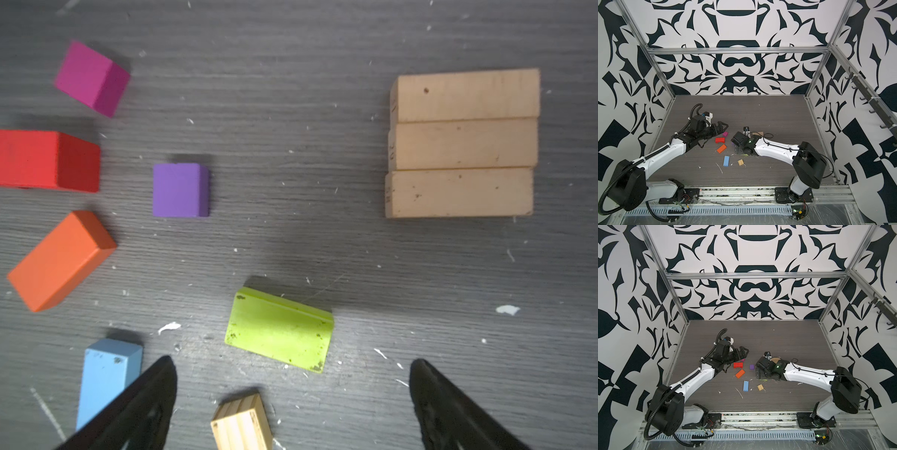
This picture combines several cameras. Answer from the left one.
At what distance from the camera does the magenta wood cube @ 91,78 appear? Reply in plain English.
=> Looking through the camera, the magenta wood cube @ 91,78 is about 151 millimetres away.
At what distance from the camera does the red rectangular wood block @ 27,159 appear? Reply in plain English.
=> Looking through the camera, the red rectangular wood block @ 27,159 is about 138 millimetres away.
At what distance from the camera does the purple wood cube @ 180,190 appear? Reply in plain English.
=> Looking through the camera, the purple wood cube @ 180,190 is about 148 millimetres away.
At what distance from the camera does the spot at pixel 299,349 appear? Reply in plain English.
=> Looking through the camera, the spot at pixel 299,349 is about 145 millimetres away.
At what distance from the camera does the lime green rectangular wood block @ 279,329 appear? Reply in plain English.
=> Looking through the camera, the lime green rectangular wood block @ 279,329 is about 145 millimetres away.
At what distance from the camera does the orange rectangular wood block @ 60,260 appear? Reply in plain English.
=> Looking through the camera, the orange rectangular wood block @ 60,260 is about 152 millimetres away.
